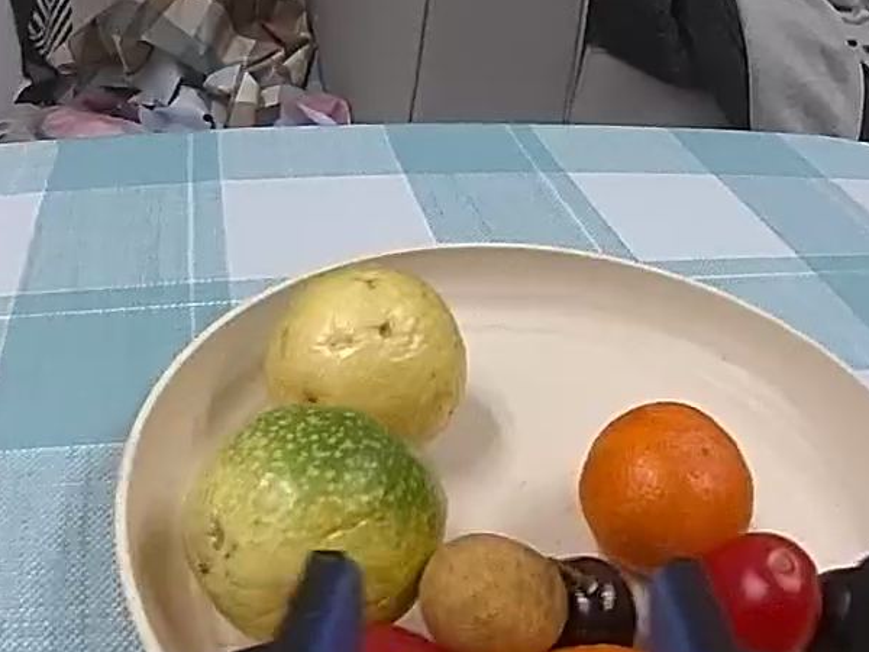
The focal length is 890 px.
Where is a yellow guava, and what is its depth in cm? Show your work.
Position in the image: (368, 349)
Endpoints: (274, 317), (466, 370)
Apparent span = √((466 - 274)² + (370 - 317)²) = 199 px
Actual span ≈ 4.5 cm
Depth = focal length × actual span / apparent span = 890 × 4.5 / 199 = 20.1 cm
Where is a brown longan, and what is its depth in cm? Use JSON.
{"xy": [493, 597], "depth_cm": 15.4}
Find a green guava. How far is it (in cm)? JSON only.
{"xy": [313, 507], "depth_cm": 14.7}
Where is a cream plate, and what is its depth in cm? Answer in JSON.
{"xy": [819, 365], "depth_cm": 24.5}
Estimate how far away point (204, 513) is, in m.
0.15
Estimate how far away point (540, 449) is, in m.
0.23
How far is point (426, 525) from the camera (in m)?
0.16
